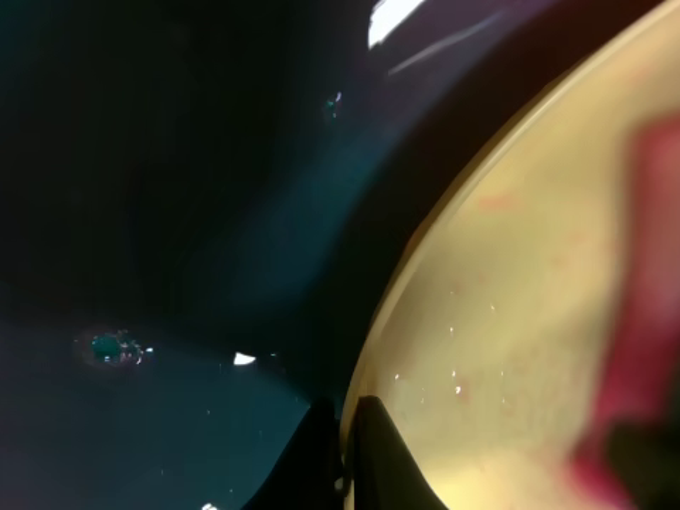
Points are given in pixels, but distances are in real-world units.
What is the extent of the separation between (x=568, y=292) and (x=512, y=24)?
53 mm

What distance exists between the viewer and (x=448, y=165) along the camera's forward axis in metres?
0.080

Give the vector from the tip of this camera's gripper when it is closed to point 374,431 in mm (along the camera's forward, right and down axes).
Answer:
(-19, 5, -5)

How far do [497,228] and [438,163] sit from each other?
0.018m

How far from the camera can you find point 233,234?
0.083 meters

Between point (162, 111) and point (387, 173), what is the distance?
0.038 meters

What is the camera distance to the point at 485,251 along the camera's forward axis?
87mm

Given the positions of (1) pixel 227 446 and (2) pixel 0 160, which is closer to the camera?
(2) pixel 0 160

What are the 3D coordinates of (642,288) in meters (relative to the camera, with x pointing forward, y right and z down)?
(0.097, 0.065, 0.007)

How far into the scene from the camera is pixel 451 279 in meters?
0.089

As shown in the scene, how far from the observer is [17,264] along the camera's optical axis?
0.261ft

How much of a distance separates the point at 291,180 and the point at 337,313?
2.7 centimetres

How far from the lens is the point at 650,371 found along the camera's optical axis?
0.341ft

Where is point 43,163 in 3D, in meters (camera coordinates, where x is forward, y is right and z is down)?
(0.073, -0.047, -0.015)

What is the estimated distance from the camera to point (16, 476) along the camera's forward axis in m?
0.099

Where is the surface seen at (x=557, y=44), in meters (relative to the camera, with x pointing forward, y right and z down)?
(0.075, 0.036, -0.035)

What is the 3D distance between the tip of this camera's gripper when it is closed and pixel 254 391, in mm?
19

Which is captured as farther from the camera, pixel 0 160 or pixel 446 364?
pixel 446 364

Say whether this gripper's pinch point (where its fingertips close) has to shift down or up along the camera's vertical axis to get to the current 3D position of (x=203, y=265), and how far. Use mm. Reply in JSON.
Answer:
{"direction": "up", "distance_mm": 32}

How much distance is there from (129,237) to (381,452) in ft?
0.181

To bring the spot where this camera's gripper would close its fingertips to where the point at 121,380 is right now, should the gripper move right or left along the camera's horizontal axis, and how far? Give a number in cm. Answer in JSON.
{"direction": "left", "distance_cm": 4.4}

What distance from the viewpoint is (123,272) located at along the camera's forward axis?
0.083 metres

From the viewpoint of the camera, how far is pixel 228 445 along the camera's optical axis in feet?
0.335

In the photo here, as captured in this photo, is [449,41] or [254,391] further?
[254,391]

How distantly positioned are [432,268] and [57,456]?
0.088 meters
